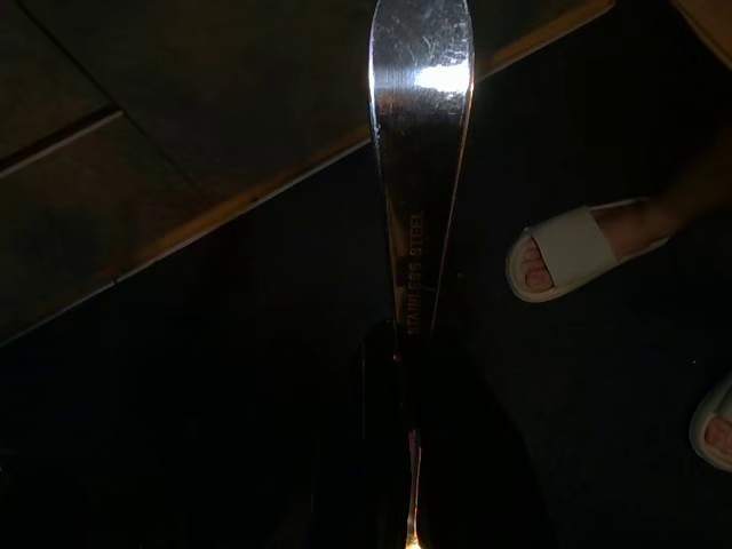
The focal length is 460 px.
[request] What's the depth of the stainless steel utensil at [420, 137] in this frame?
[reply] Roughly 7.6 centimetres
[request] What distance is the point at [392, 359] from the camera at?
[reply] Roughly 8.8 centimetres
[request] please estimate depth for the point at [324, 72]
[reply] Roughly 53.9 centimetres
